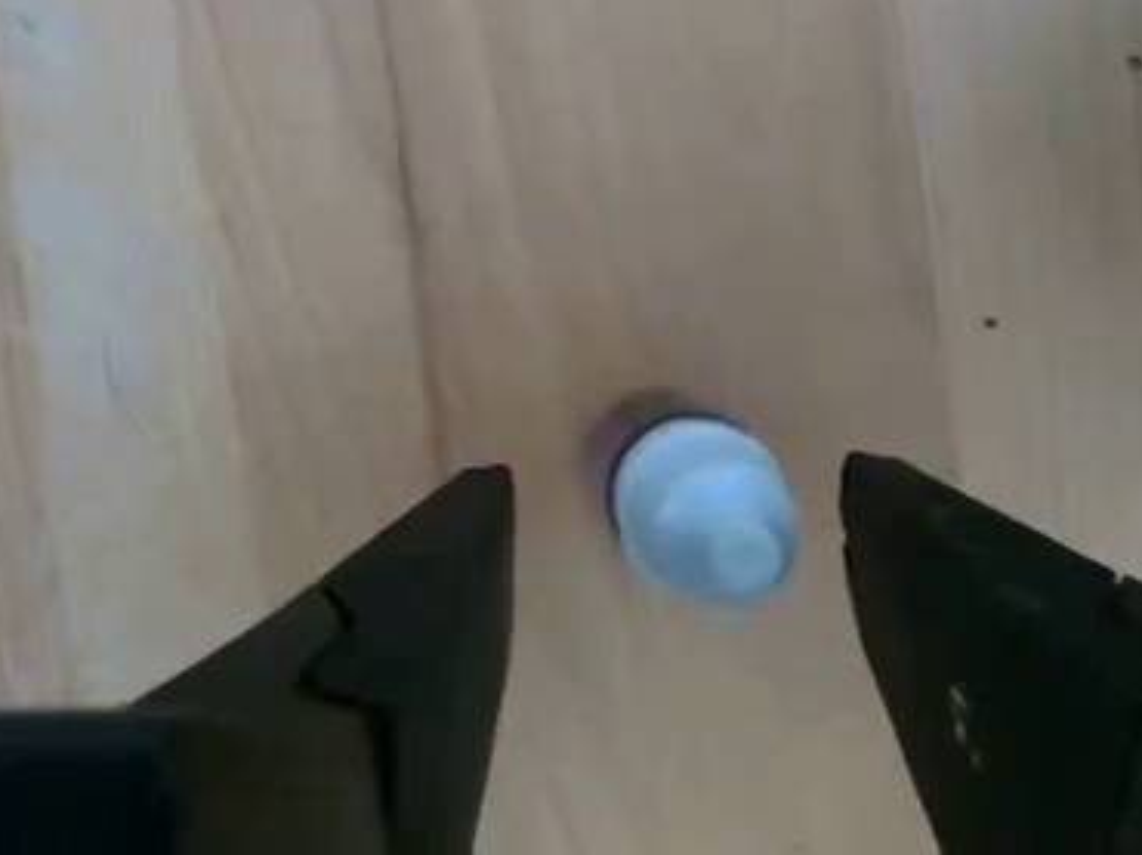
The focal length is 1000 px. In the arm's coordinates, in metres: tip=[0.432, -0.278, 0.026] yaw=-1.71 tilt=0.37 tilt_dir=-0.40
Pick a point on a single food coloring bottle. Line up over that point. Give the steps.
Single food coloring bottle: at (696, 504)
Going straight down, the gripper lands at: (671, 485)
Gap right in the picture ≈ -0.001 m
Gap up in the picture ≈ 0.001 m
Picture right, in the arm's axes = (cos(yaw), sin(yaw)) = (cos(-1.71), sin(-1.71)) = (-0.139, -0.990)
Picture up, in the arm's axes = (-sin(yaw), cos(yaw)) = (0.990, -0.139)
Move = gap right · picture right + gap up · picture up = -0.001 · (-0.139, -0.990) + 0.001 · (0.990, -0.139) = (0.001, 0.001) m
Target = tip + move = (0.432, -0.278) + (0.001, 0.001) = (0.433, -0.277) m
Length of the move = √(0.001² + 0.001²) = 0.001 m
Lined up already (within 0.02 m)? 0.001 < 0.02, so yes
